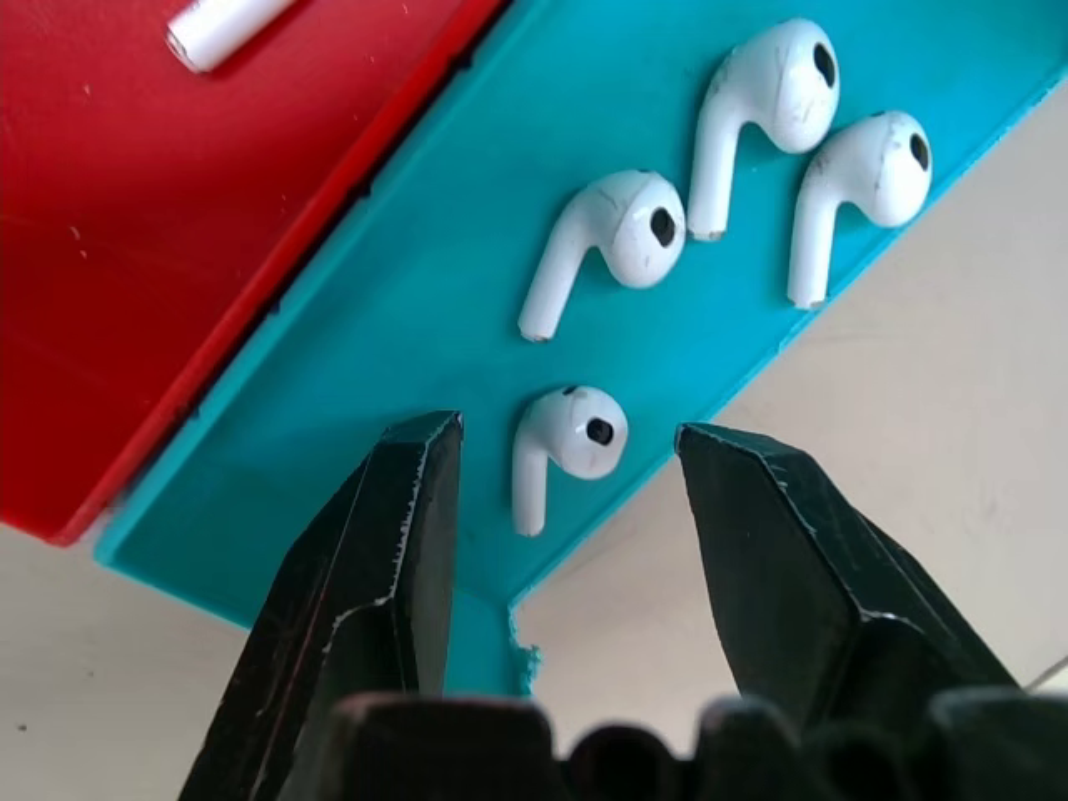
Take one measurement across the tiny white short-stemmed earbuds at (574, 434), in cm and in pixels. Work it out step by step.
Real size ~ 2.3 cm
Edge pixels: (511, 488), (615, 400)
Size in pixels = sqrt((615 - 511)**2 + (488 - 400)**2) = 136 px
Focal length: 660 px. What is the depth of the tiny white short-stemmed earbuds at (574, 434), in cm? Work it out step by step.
Depth = focal length * real size / size in pixels = 660 * 2.3 / 136 = 11.2 cm
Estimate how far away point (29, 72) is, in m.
0.079
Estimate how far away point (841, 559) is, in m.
0.065
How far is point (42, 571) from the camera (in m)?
0.101
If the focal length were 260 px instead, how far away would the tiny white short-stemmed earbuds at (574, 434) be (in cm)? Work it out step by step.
Depth = focal length * real size / size in pixels = 260 * 2.3 / 136 = 4.4 cm
